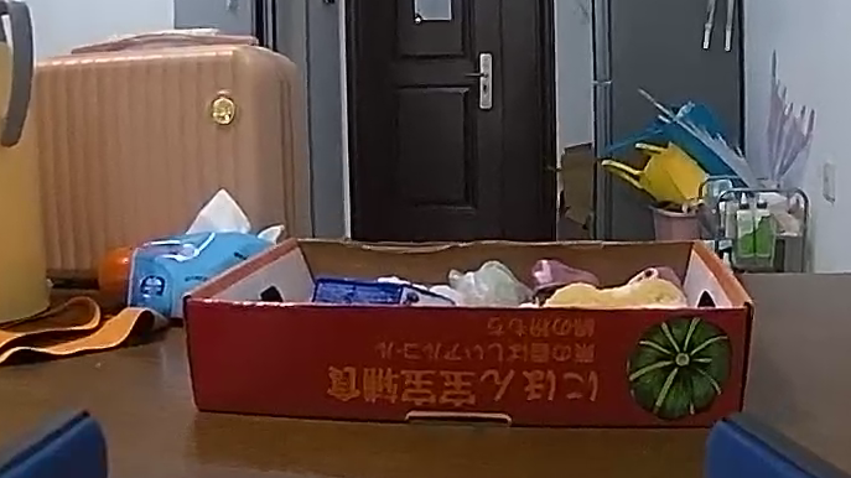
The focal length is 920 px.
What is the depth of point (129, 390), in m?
0.577
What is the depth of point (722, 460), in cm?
12.5
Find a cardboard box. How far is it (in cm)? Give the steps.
Location: (266, 351)
Endpoints: (187, 331), (749, 335)
Apparent span = √((749 − 187)² + (335 − 331)²) = 562 px
Actual span ≈ 32.2 cm
Depth = focal length × actual span ÷ apparent span = 920 × 32.2 ÷ 562 = 52.7 cm
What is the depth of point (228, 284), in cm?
59.5
